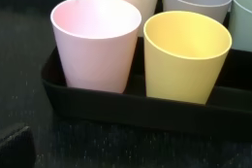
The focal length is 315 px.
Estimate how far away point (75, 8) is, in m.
0.30
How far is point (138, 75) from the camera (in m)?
0.36
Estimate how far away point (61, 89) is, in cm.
26.6
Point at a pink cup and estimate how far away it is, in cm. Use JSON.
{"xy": [96, 42], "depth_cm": 25.8}
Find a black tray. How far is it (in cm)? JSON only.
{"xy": [251, 119], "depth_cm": 27.4}
